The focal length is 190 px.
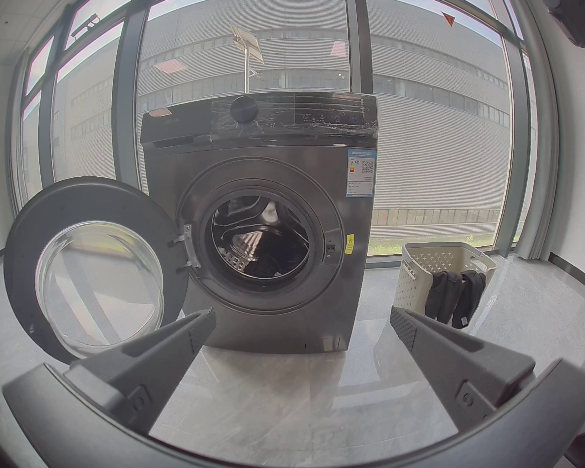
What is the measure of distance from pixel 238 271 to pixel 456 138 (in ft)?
4.851

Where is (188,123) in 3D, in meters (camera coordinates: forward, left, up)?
(0.355, 0.242, 0.248)

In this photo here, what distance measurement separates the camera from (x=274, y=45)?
29.42 inches

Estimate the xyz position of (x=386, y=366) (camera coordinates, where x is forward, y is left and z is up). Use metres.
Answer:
(0.576, -0.343, -0.502)

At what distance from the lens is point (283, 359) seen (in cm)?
64.5

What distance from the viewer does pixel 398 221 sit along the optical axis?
1127 mm

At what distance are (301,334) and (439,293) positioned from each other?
18.64 inches

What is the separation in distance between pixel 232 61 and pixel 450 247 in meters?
1.531

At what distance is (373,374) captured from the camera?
1.826 ft

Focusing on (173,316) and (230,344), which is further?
(230,344)

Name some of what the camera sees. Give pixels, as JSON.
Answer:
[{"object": "drum", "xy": [259, 246]}]

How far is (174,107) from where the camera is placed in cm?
34.8

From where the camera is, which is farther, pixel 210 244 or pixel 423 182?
pixel 423 182

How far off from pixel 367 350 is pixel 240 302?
52.8cm

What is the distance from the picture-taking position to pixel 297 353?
647 millimetres

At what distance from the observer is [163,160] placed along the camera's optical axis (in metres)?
0.395

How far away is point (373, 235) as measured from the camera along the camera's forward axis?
117.2 cm

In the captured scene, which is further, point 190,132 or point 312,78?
point 312,78
